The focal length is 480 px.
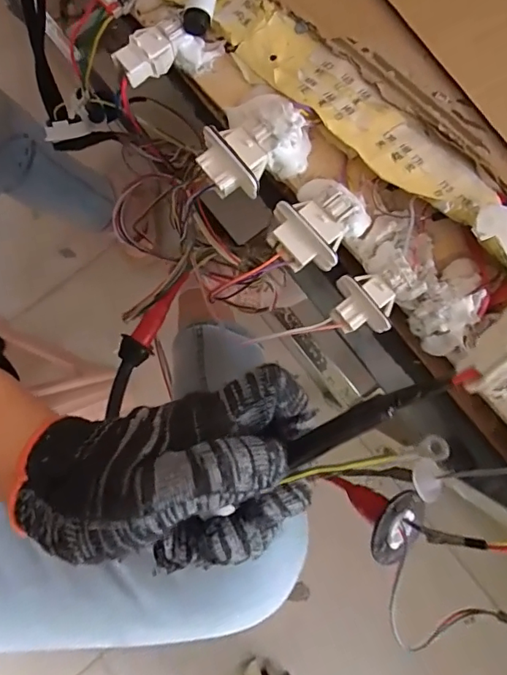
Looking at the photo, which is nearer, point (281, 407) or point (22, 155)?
point (281, 407)

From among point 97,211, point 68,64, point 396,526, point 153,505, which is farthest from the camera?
point 97,211

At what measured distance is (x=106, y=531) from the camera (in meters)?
0.207

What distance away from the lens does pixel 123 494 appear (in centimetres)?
20.5

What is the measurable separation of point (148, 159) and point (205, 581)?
409 mm

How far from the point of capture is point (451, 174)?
0.251m

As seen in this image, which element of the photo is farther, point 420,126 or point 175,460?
point 420,126

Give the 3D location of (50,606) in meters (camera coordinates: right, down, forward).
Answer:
(-0.157, 0.194, 0.422)

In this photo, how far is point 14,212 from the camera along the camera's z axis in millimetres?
935

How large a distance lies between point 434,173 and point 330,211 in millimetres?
64

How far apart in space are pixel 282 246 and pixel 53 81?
1.001 feet

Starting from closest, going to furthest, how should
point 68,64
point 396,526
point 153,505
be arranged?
1. point 153,505
2. point 396,526
3. point 68,64

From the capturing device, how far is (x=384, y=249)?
0.252 metres

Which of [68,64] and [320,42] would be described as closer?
[320,42]

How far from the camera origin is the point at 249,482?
0.214 metres

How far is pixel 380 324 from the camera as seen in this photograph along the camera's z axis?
0.242m

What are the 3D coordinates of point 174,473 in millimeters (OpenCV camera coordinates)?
(-32, 49, 208)

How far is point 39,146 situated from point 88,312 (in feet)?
1.533

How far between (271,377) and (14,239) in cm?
92.1

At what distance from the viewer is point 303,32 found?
25.0 cm

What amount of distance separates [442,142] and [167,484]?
0.712 ft

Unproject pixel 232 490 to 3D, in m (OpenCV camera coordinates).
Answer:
(-0.010, 0.055, 0.210)

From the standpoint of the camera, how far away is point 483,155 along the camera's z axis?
25.0 centimetres
